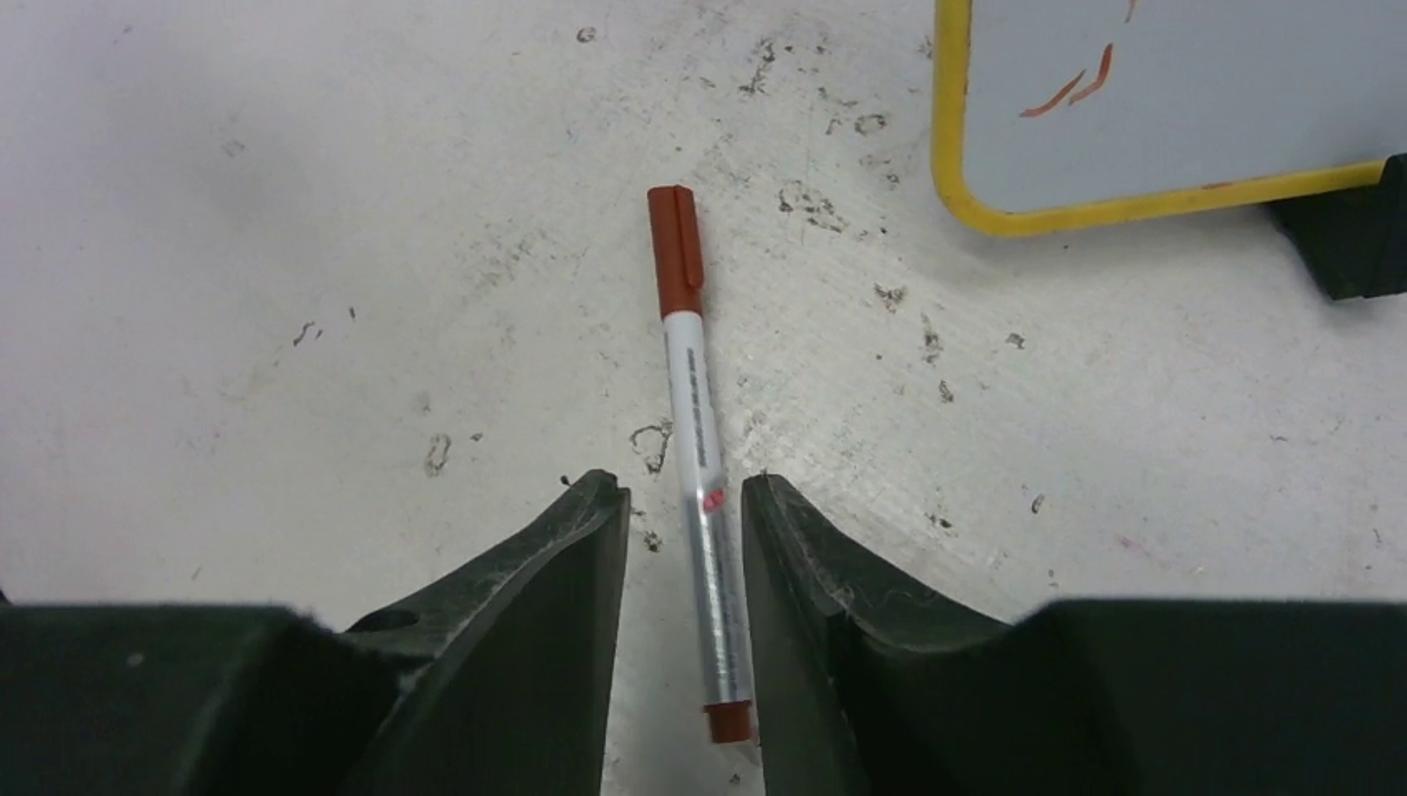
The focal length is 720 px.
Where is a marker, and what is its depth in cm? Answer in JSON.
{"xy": [671, 199], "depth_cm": 19.8}
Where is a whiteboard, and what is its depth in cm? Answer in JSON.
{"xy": [1130, 108], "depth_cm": 14.2}
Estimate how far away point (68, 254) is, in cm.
24.1
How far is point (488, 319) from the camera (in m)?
0.21
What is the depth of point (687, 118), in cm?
21.8
